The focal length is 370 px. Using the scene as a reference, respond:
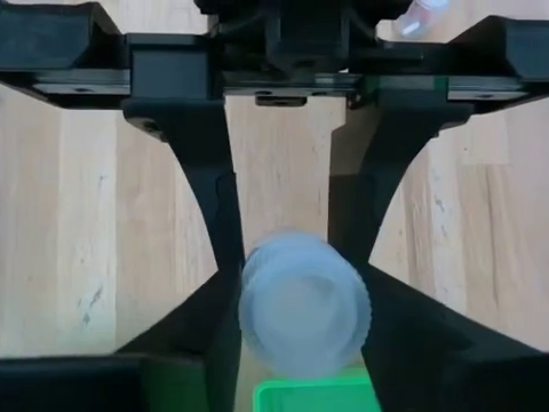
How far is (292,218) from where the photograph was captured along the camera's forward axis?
30.3 cm

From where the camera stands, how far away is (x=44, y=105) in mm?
299

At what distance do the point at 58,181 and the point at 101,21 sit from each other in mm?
232

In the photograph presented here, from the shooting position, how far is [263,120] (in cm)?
31.0

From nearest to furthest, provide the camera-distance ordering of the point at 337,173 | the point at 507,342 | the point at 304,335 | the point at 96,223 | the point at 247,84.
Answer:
the point at 507,342
the point at 304,335
the point at 247,84
the point at 337,173
the point at 96,223

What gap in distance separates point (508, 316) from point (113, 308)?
318 mm

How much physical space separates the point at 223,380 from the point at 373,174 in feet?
0.26

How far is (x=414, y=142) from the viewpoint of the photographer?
0.12 meters

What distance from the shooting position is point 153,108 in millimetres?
102

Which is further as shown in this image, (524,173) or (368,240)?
(524,173)

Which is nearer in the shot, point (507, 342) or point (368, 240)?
point (507, 342)

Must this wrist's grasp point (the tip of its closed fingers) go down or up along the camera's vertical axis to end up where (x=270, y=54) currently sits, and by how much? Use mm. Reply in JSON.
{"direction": "up", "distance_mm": 61}

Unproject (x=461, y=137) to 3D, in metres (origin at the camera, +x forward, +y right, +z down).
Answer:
(0.319, 0.159, -0.058)

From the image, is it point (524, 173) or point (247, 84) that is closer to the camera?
point (247, 84)

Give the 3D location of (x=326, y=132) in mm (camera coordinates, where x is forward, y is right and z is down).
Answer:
(312, 43, -62)

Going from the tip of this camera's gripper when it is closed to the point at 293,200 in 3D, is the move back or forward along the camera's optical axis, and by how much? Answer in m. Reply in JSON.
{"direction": "forward", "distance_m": 0.195}

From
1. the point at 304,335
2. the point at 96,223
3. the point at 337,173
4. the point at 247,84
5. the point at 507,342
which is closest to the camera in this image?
the point at 507,342

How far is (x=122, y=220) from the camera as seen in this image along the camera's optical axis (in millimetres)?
294

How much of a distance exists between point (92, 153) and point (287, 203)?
0.541 ft

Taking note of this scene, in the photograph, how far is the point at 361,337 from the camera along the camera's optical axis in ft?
0.29

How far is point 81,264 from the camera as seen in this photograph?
288 millimetres

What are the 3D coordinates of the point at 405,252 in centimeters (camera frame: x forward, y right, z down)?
(30.6, 10.7, 3.8)

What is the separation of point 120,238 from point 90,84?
20.5 cm

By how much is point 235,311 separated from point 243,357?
0.23m

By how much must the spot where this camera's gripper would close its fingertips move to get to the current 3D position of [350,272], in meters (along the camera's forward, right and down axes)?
(-0.019, 0.012, -0.004)

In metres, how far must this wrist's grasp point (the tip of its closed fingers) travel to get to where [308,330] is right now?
0.02

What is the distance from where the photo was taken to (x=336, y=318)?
89 millimetres
